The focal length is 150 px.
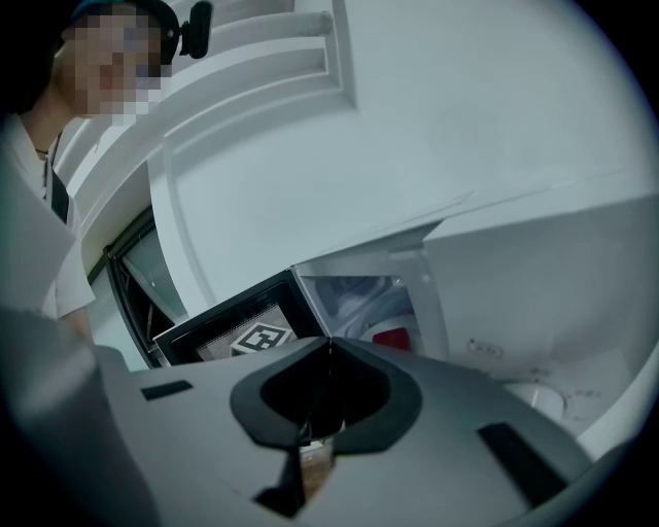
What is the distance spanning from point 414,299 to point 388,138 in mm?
819

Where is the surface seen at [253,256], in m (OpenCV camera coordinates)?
(-0.271, -0.008, 0.523)

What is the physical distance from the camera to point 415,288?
96 millimetres

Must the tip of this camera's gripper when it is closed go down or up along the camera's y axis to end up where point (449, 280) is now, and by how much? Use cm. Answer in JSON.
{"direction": "up", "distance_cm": 4.6}

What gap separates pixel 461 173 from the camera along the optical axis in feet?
1.213

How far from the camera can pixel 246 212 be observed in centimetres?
51.8

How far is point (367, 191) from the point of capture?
60.5 centimetres

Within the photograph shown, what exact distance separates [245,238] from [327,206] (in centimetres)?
32.6

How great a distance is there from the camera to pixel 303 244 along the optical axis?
1.824 ft

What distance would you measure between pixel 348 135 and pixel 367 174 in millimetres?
214

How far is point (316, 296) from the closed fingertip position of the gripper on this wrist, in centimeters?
24.9

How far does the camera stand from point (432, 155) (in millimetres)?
444

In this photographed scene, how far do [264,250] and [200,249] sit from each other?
0.830 feet

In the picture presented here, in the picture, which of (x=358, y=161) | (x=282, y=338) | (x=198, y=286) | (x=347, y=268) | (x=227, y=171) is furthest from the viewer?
(x=358, y=161)

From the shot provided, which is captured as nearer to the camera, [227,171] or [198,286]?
[198,286]

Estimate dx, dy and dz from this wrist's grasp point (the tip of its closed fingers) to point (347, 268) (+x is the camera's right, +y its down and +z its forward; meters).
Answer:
(0.025, -0.044, 0.051)

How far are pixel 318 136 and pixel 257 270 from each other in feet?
1.999

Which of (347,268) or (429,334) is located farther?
(347,268)

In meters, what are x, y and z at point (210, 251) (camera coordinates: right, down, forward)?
(-0.438, -0.027, 0.491)

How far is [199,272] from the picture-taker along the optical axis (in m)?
0.471

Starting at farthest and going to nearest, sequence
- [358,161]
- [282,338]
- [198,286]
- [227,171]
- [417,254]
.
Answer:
[358,161] → [227,171] → [198,286] → [282,338] → [417,254]

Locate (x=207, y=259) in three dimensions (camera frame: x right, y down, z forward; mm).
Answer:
(-451, 3, 488)

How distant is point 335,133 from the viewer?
584 mm

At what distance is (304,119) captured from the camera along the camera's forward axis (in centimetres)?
56.0

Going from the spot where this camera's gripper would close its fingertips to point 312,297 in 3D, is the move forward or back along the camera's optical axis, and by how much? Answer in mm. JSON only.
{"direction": "forward", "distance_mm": 241}

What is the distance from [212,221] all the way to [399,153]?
2.753 feet

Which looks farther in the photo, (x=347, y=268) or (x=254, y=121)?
(x=254, y=121)
